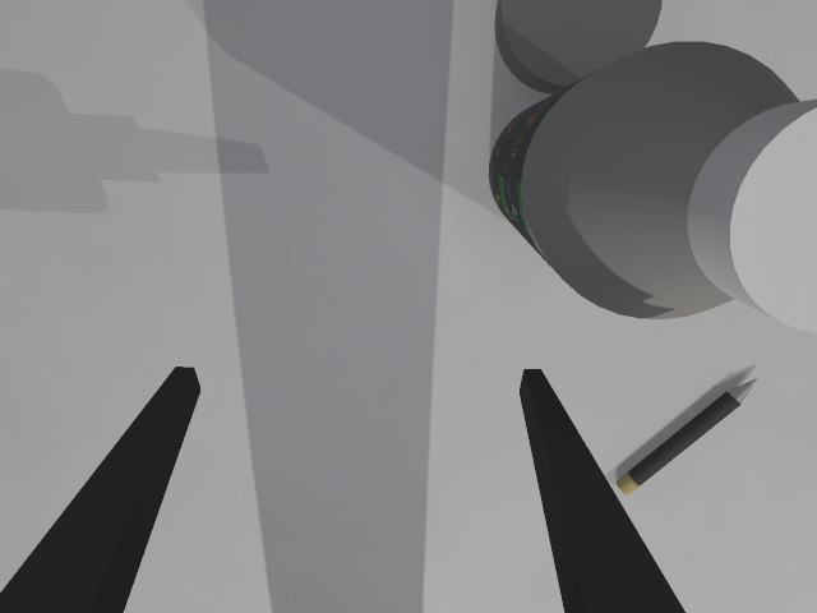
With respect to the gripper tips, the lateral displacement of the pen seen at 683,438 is 15.4 cm to the right.
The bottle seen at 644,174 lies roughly 9.4 cm from the fingertips.
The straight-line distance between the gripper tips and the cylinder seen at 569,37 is 15.7 cm.
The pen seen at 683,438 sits 28.2 cm from the camera.
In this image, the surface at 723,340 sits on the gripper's right.
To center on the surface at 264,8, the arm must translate left.
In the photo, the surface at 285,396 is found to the left of the gripper.
